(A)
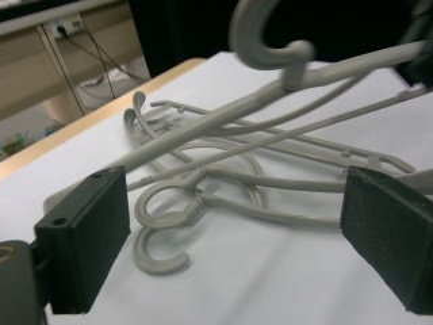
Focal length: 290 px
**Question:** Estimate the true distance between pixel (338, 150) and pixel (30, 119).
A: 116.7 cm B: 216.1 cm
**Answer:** B

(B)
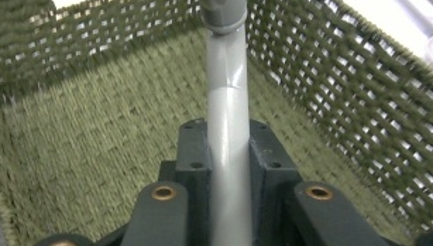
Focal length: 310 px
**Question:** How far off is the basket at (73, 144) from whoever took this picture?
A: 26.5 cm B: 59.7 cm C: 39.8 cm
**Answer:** A

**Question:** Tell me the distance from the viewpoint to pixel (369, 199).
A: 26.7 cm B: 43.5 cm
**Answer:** A

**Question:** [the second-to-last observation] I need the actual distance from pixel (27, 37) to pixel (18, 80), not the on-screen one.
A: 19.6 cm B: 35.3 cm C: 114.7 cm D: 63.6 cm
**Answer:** A

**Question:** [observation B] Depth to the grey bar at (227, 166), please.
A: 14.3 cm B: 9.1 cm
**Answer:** B

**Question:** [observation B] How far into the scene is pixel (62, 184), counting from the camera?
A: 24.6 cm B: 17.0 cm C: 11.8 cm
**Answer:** A

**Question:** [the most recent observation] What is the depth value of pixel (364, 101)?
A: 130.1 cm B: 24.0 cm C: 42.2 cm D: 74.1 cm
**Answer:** B

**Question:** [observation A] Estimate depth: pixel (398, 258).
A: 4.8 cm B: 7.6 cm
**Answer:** B

